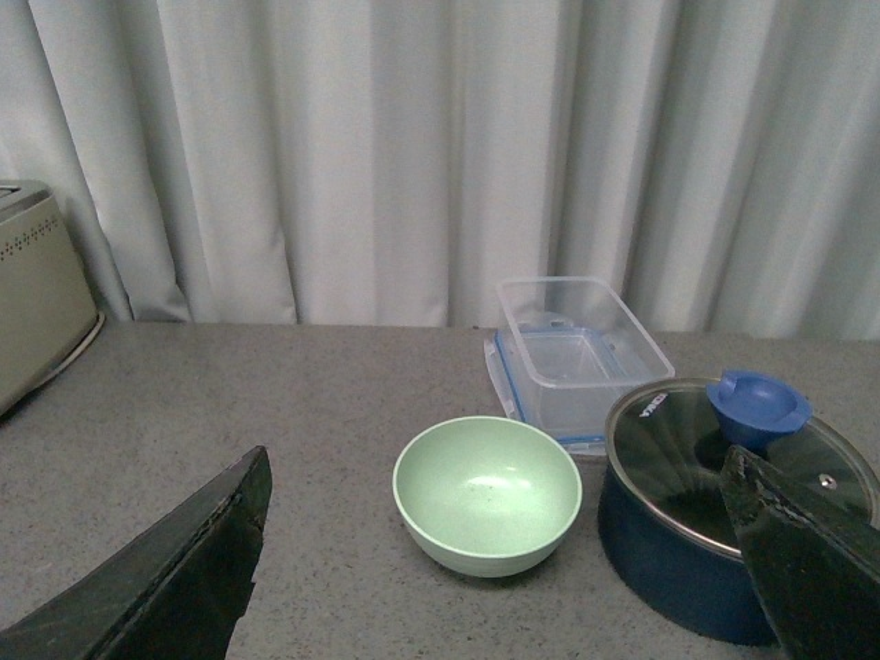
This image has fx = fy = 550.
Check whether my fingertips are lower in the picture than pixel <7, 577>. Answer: No.
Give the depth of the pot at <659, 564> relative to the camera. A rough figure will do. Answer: Approximately 34cm.
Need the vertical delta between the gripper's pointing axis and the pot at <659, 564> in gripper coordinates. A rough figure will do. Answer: 23cm down in the tool frame.
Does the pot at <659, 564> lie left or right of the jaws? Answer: From what I can see, right.
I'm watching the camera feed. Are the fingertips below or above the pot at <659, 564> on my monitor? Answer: The fingertips appear above the pot at <659, 564> in the photo.
